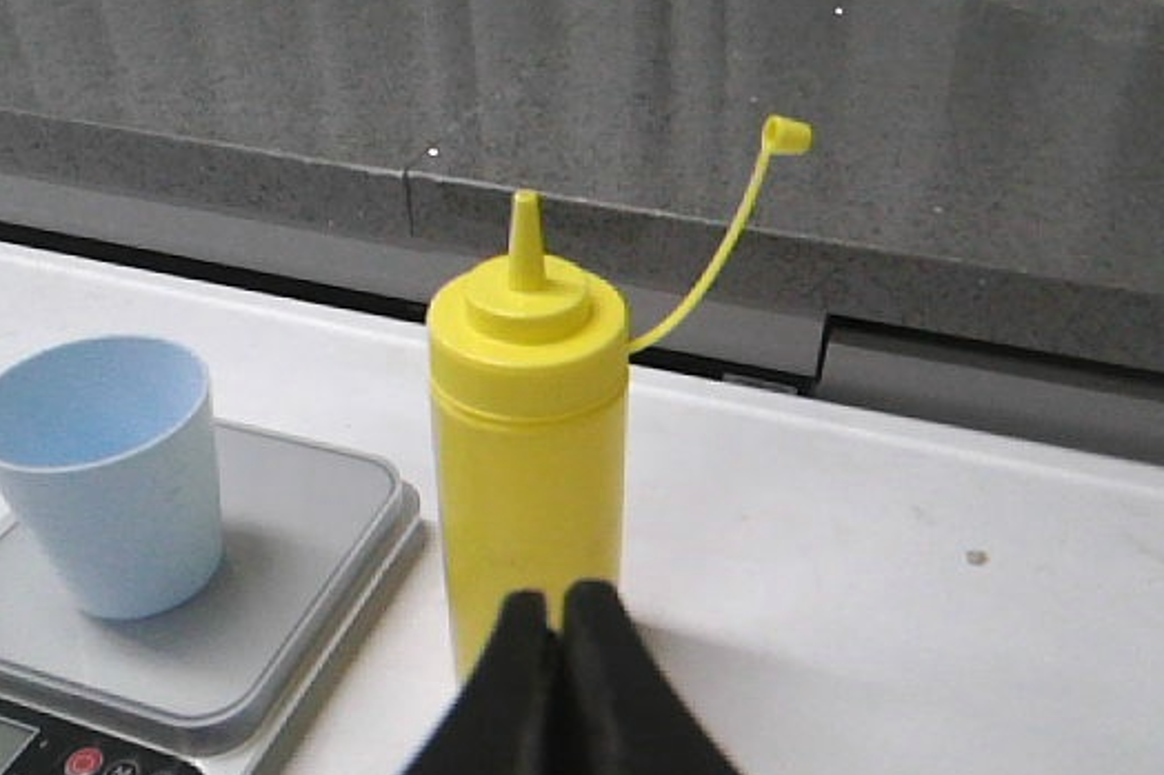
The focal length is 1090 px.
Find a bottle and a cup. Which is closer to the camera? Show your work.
Bottle: pixel (532, 347), depth ≈ 30.3 cm
Cup: pixel (92, 431), depth ≈ 39.7 cm
Comparison: 30.3 < 39.7
Answer: bottle
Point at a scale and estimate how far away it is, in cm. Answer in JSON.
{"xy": [43, 742], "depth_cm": 37.5}
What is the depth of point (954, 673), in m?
0.42
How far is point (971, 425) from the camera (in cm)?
55.5
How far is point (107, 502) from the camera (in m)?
0.35
